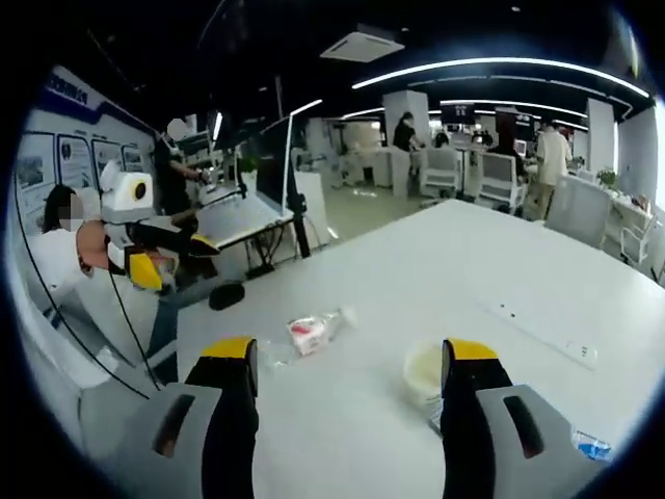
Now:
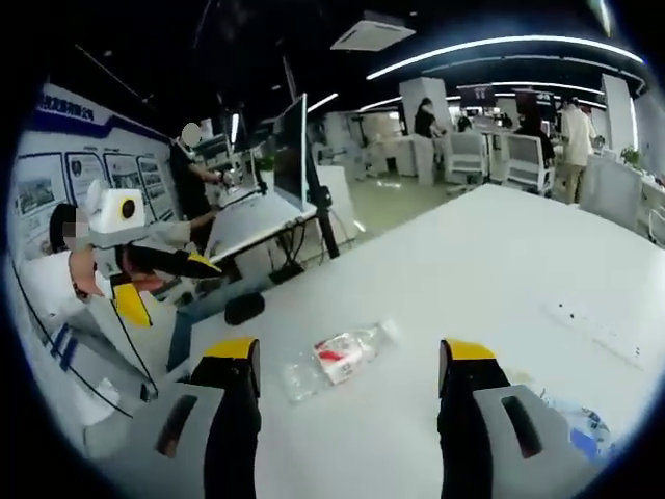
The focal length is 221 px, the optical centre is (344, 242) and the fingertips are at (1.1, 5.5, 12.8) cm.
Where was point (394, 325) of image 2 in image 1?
[354, 314]
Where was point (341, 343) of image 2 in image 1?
[309, 322]
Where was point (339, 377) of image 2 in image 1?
[306, 349]
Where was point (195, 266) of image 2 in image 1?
[198, 246]
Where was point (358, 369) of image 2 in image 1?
[322, 343]
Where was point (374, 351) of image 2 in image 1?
[334, 330]
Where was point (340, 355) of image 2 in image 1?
[307, 329]
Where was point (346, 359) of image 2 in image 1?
[312, 333]
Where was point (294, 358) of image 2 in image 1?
[269, 335]
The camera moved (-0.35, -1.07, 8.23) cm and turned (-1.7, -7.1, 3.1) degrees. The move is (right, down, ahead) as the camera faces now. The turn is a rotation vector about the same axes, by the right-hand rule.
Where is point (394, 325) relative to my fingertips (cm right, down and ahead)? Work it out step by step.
Match in image 1: (354, 314)
Lens distortion: too large to triangulate
Estimated depth ≈ 32.5 cm
Right of the camera ≈ 8.0 cm
Down from the camera ≈ 13.2 cm
Offset = (right, down, depth) - fingertips = (8.0, 13.2, 32.5) - (1.1, 5.5, 12.8) = (6.9, 7.7, 19.7) cm
Would closing now pinch that exact spot? no
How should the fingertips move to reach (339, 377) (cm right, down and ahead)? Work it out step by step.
Match in image 1: (306, 349)
Lens distortion: too large to triangulate
Estimated depth ≈ 23.6 cm
Right of the camera ≈ -0.6 cm
Down from the camera ≈ 16.8 cm
Offset = (right, down, depth) - fingertips = (-0.6, 16.8, 23.6) - (1.1, 5.5, 12.8) = (-1.7, 11.3, 10.8) cm
Would closing now pinch that exact spot? no
